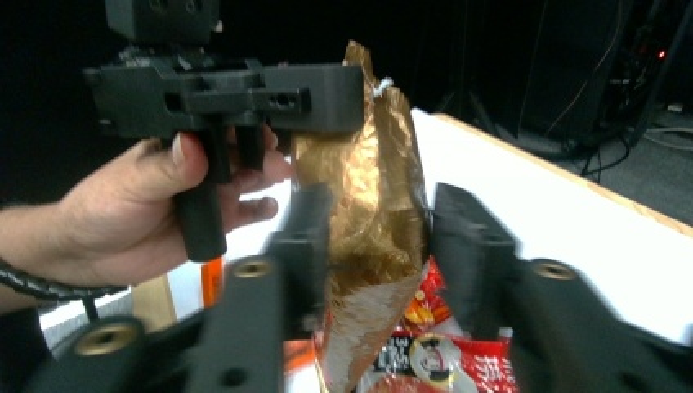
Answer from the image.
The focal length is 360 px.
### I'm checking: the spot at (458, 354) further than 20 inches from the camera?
No.

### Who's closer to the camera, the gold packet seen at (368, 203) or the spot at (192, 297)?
The gold packet seen at (368, 203).

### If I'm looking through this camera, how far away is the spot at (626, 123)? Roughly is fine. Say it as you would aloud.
Fifty-eight inches.

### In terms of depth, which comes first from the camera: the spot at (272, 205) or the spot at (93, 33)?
The spot at (272, 205).

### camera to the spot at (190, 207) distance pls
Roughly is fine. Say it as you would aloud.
Eight inches.

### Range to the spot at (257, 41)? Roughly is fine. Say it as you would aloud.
Forty-three inches.

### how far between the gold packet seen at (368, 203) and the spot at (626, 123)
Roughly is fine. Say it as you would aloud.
Seventy-one inches.

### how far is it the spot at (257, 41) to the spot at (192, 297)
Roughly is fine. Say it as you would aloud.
Thirty-seven inches.

